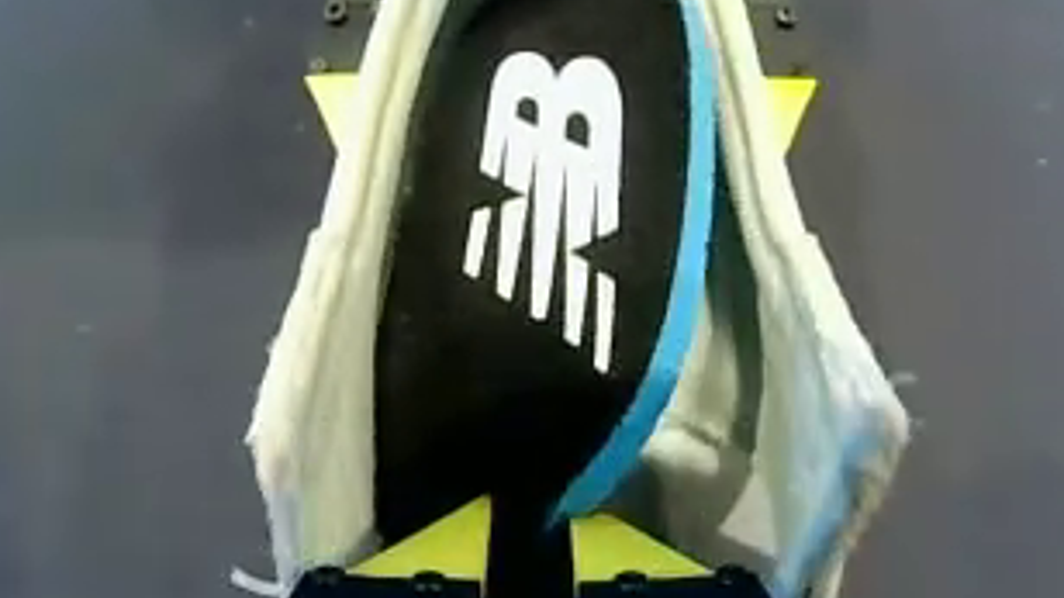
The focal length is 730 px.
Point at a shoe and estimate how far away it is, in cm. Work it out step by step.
Pixel: (571, 309)
Edge pixels: (344, 142), (833, 282)
Apparent span = √((833 − 344)² + (282 − 142)²) = 509 px
Actual span ≈ 7.6 cm
Distance from the camera = focal length × actual span / apparent span = 730 × 7.6 / 509 = 10.9 cm
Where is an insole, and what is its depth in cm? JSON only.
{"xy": [557, 178], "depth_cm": 11.9}
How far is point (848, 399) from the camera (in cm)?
8.9
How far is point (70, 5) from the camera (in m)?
0.248
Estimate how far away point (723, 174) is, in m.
0.111
